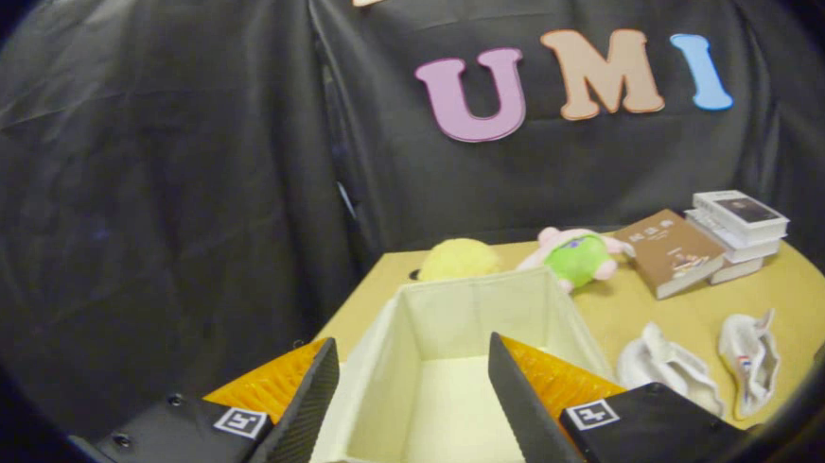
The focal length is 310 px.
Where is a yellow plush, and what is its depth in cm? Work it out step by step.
Position in the image: (458, 259)
Edge pixels: (423, 262), (497, 254)
Apparent size = sqrt((497 - 423)^2 + (262 - 254)^2) = 74 px
Real size: about 14.2 cm
Distance = focal length * real size / apparent size = 310 * 14.2 / 74 = 59.5 cm
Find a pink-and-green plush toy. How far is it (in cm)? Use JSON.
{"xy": [578, 255], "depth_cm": 47.5}
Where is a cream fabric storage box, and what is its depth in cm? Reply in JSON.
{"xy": [455, 314], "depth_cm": 37.7}
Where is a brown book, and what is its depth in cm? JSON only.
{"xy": [668, 252], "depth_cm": 45.4}
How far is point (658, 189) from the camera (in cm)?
75.6
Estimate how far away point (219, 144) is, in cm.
60.3
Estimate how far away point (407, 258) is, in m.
0.84
